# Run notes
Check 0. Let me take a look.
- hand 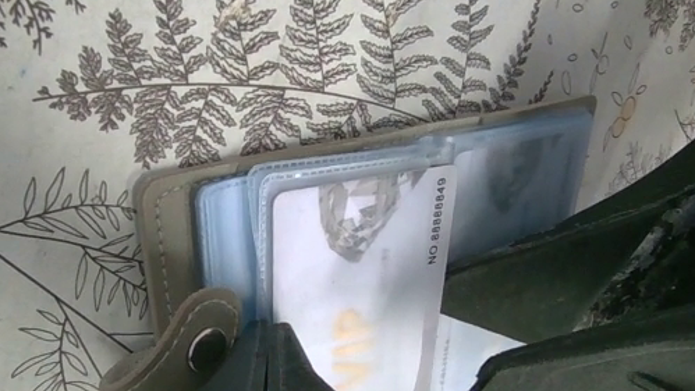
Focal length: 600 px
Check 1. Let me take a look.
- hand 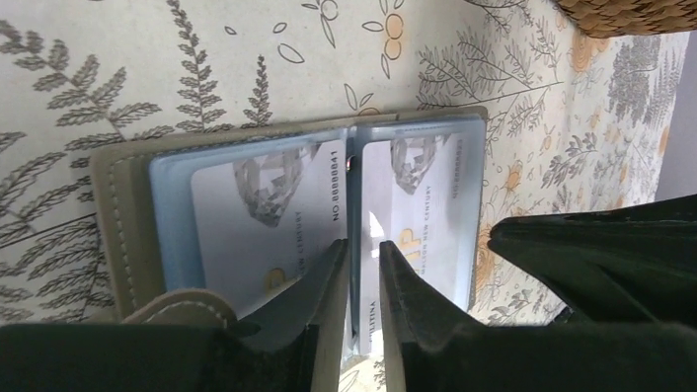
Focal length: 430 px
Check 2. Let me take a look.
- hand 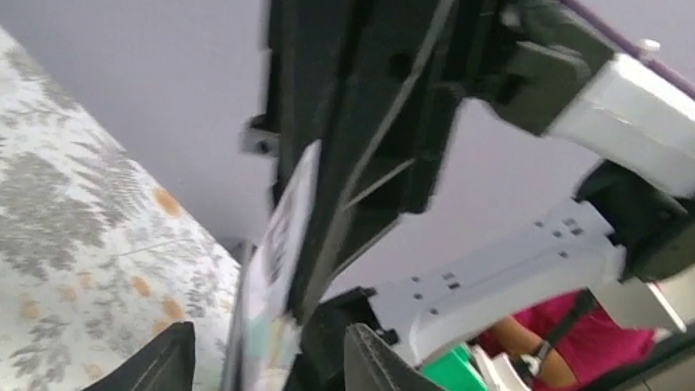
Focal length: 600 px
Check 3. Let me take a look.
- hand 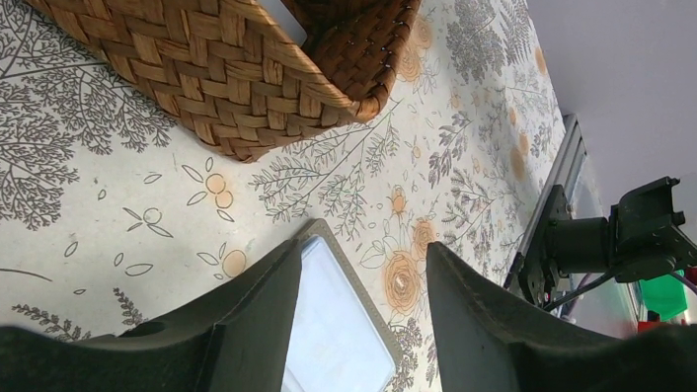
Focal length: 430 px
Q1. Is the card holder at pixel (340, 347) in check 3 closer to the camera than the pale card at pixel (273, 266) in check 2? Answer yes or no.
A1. no

